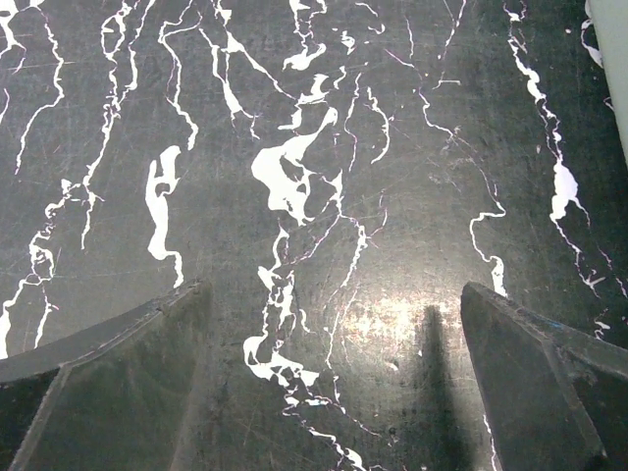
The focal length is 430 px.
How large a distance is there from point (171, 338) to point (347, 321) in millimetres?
72

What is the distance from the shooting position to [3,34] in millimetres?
216

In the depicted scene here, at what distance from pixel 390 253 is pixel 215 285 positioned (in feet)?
0.238

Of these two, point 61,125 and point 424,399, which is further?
point 61,125

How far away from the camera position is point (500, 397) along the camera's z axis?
111 mm

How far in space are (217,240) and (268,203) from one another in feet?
0.087

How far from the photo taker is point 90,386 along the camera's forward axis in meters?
0.082

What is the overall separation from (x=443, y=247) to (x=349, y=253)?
0.129 feet

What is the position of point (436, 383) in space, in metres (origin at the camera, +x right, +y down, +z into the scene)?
(0.047, 0.057, 0.159)

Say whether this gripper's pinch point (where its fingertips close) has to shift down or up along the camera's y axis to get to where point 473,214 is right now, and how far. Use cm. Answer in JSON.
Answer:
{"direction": "up", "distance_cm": 2.8}

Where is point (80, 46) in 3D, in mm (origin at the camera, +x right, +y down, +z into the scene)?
(-113, -92, 213)

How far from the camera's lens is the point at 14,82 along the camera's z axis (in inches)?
8.16

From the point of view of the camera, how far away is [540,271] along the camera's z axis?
17.1 centimetres

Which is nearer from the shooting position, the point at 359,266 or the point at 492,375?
the point at 492,375

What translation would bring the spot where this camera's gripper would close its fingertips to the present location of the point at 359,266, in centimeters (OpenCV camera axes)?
(1.1, -0.6, 2.6)

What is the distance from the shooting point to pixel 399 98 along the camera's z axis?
199 millimetres

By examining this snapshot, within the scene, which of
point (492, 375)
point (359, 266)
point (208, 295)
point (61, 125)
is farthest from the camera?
point (61, 125)

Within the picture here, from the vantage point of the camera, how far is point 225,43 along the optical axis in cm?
21.1

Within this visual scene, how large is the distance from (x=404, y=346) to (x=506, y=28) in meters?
0.168

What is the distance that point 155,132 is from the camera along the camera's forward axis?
19.7 centimetres

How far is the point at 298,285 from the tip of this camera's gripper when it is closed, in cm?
2.8

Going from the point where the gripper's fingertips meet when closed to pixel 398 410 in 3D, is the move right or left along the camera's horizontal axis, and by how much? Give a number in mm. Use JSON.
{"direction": "right", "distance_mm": 24}

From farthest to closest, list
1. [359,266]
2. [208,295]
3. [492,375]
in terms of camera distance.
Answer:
[359,266] > [208,295] > [492,375]

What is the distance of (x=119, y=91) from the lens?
204 mm

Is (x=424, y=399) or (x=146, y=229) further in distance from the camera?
(x=146, y=229)

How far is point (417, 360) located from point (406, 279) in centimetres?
3.2

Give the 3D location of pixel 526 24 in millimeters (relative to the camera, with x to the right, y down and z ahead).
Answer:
(109, -109, 211)
